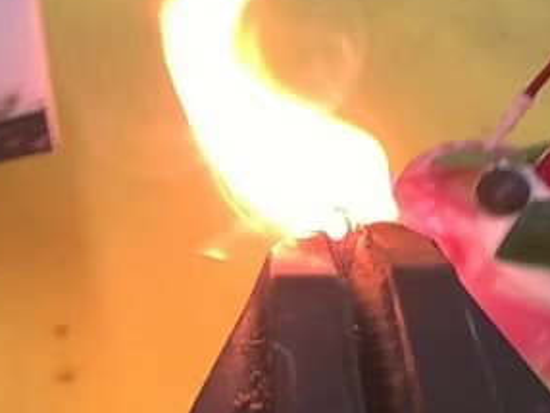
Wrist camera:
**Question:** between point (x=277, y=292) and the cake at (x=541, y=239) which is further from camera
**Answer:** the cake at (x=541, y=239)

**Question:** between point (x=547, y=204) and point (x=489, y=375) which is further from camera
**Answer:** point (x=547, y=204)

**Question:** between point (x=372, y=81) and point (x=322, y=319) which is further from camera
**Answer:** point (x=372, y=81)

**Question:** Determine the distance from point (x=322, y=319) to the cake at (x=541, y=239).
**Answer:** 137 mm

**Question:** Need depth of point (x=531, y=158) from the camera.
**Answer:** 216 mm

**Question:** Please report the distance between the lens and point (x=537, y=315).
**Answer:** 196 mm

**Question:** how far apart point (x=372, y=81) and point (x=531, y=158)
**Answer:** 135 mm

